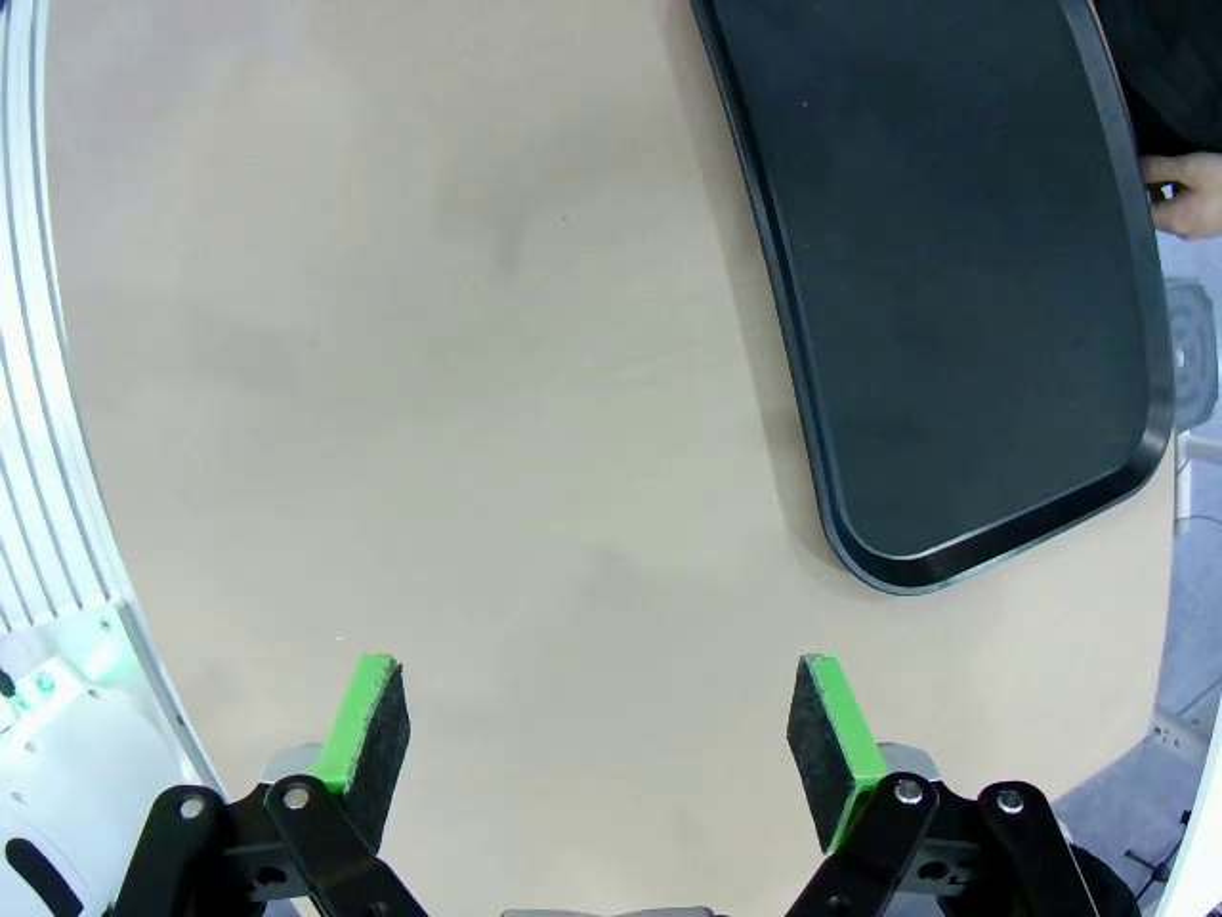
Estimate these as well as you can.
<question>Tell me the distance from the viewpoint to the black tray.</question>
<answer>0.29 meters</answer>
